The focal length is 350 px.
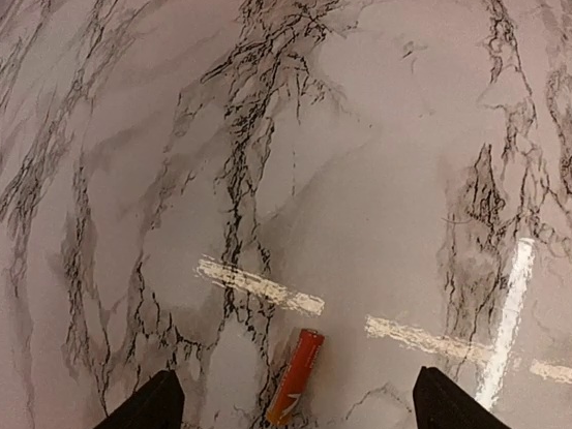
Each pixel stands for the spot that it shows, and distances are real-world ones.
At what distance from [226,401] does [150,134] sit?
0.142m

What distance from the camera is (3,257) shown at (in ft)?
0.595

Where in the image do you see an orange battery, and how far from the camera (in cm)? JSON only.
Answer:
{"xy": [295, 376], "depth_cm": 13.1}

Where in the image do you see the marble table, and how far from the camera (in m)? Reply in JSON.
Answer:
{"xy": [370, 141], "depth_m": 0.159}

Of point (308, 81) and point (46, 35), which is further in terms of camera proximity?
point (46, 35)

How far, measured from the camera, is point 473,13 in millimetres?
169

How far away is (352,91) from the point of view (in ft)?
0.549

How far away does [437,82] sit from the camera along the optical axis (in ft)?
0.530

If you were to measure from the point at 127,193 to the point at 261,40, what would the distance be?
0.374ft

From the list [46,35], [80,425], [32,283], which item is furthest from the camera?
[46,35]

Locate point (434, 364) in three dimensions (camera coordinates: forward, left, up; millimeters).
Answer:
(131, -63, -64)

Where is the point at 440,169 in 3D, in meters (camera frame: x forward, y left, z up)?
(0.151, -0.072, 0.021)

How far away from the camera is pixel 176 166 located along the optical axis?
0.566 ft

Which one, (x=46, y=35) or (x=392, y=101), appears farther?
(x=46, y=35)

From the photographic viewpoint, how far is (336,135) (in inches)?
6.40

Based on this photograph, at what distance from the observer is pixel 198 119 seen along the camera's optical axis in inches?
6.98

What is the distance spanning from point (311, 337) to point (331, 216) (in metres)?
0.053

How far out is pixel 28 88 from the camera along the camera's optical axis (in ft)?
0.711

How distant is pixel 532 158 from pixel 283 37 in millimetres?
150
